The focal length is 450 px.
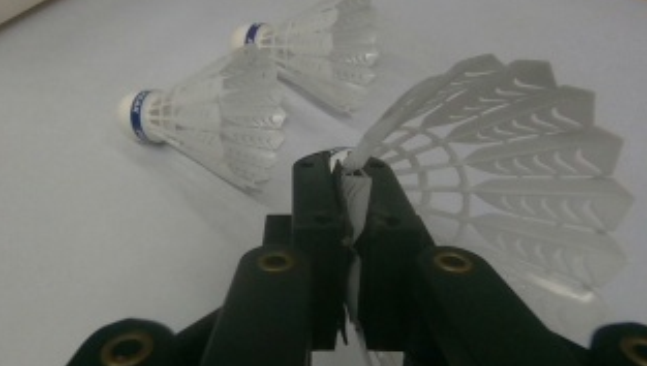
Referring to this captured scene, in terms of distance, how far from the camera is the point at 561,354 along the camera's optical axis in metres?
0.06

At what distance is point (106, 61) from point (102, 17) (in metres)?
0.04

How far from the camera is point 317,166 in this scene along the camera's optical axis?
10.9 centimetres

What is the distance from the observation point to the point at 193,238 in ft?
0.66

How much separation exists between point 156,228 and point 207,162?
0.04 meters

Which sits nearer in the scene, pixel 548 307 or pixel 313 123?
pixel 548 307

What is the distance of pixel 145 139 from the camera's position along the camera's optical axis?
0.21 m

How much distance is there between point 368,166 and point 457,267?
0.144 ft

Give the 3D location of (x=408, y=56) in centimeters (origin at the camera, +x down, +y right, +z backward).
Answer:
(-7.7, 5.1, -27.5)

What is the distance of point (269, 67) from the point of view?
0.691ft

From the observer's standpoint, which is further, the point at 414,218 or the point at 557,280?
the point at 557,280

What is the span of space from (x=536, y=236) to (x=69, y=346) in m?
0.17

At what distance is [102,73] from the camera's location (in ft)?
0.84

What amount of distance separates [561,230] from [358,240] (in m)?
0.09

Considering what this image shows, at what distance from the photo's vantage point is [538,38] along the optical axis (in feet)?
0.95

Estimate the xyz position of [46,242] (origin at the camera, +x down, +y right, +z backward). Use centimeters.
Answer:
(2.7, -12.4, -19.4)

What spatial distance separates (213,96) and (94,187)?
0.08 m

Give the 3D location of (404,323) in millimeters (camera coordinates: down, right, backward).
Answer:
(24, 14, -79)

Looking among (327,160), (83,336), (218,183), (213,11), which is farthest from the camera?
(213,11)

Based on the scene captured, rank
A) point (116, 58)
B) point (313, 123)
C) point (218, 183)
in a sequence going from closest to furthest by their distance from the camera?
point (218, 183) < point (313, 123) < point (116, 58)

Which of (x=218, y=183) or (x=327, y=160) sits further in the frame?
(x=218, y=183)

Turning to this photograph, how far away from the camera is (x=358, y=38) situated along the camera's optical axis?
0.816ft

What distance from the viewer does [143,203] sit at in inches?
8.18
